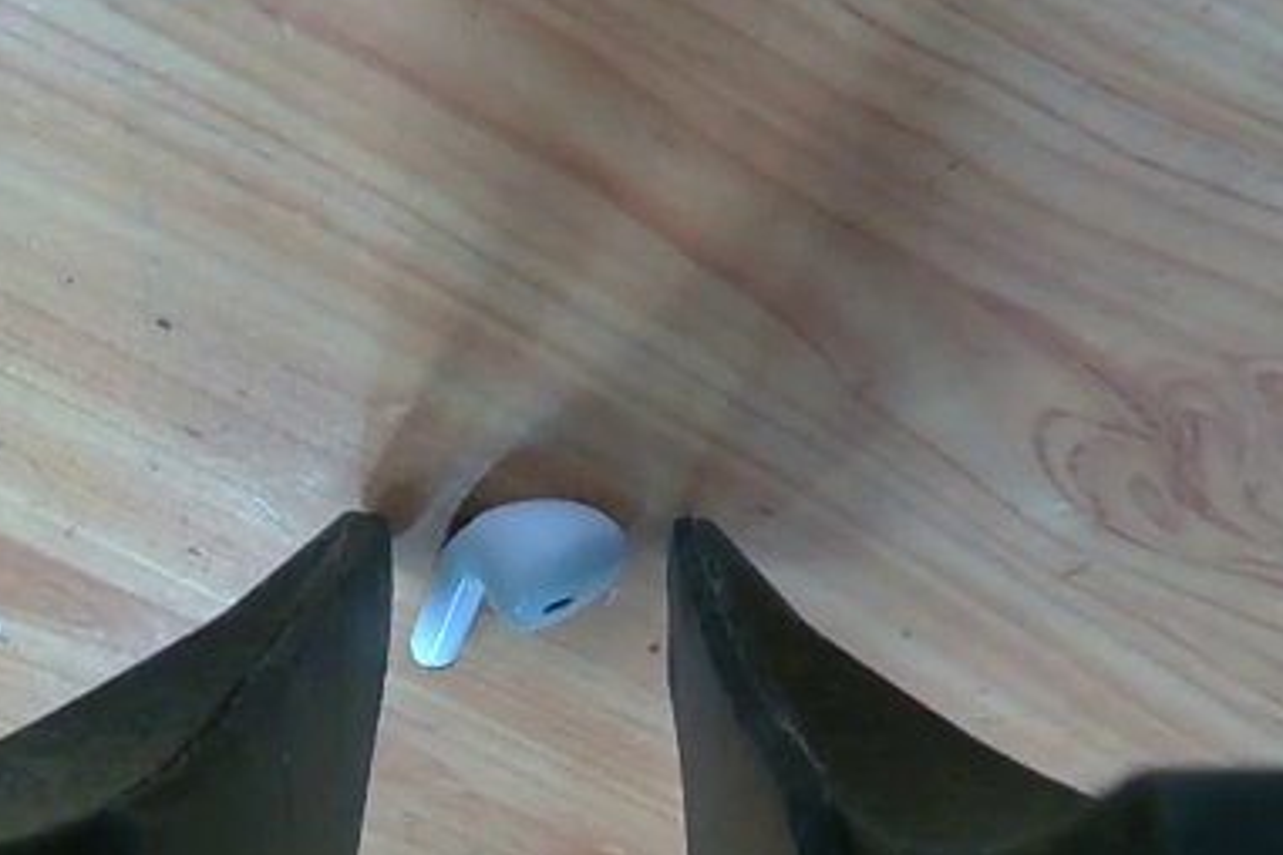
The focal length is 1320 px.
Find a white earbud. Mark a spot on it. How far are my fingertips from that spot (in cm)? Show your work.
Where the fingertips would meet: at (526, 554), depth ≈ 14.9 cm
White earbud: at (533, 567), depth ≈ 14.3 cm
Ahead = object depth − fingertip depth = 14.3 − 14.9 = -0.6 cm
Right of the fingertips ≈ 0.1 cm
Down from the fingertips ≈ 0.1 cm
Straight-line distance = √(ahead² + right² + down²) = √((-0.6)² + 0.1² + 0.1²) = 0.6 cm
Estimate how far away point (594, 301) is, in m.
0.131
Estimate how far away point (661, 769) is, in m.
0.178
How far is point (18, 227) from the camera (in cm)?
12.9
